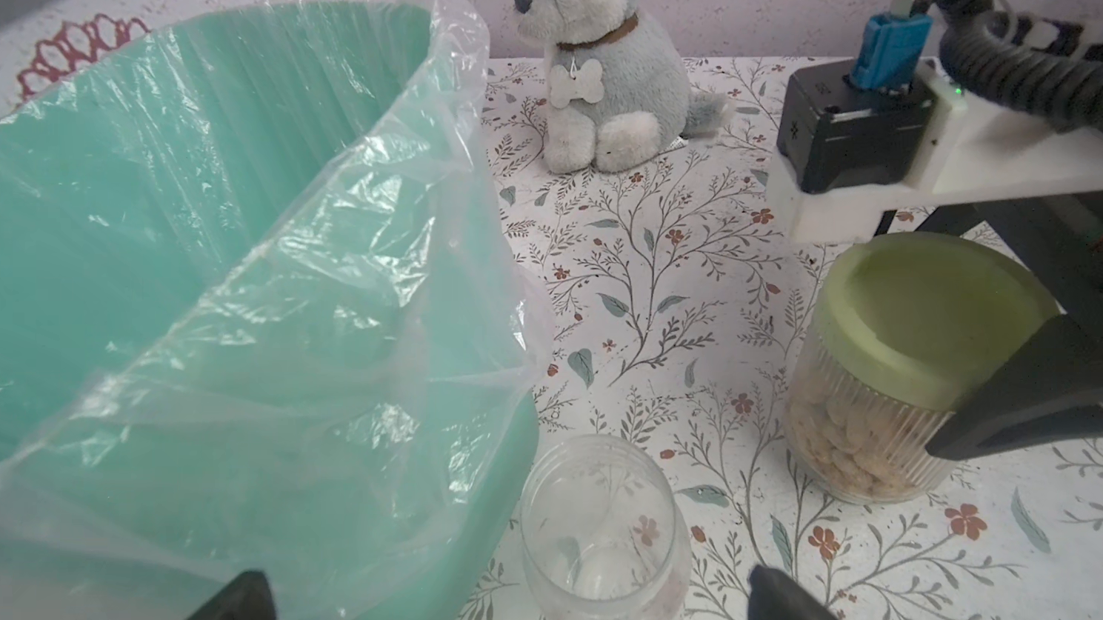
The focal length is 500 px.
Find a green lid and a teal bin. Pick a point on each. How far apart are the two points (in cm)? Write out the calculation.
Green lid: at (925, 307), depth ≈ 21.5 cm
Teal bin: at (195, 353), depth ≈ 10.6 cm
Difference across the image ≈ 24.5 cm
Depth difference = 21.5 - 10.6 = 10.9 cm
Total distance = √(difference across the image² + depth difference²) = √(24.5² + 10.9²) = 26.8 cm
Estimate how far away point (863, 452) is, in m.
0.239
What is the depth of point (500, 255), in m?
0.188
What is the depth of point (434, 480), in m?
0.174
